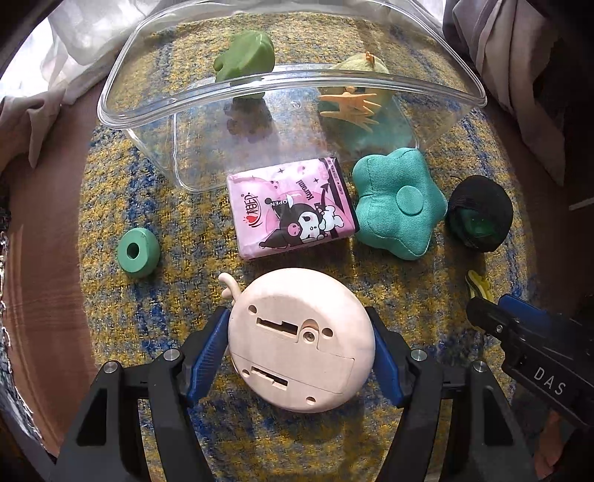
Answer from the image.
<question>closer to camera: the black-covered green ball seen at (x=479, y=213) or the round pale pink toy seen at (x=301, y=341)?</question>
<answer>the round pale pink toy</answer>
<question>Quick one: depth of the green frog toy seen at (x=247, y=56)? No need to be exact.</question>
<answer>108mm</answer>
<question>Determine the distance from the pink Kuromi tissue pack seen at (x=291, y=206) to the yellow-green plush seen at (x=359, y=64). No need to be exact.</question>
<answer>122mm</answer>
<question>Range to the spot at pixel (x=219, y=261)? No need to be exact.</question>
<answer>139mm</answer>
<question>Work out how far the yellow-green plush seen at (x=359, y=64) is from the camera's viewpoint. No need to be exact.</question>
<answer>121mm</answer>
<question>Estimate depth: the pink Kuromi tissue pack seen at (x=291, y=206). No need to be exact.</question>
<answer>124mm</answer>
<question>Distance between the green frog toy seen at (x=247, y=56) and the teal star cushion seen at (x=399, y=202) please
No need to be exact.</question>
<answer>141mm</answer>
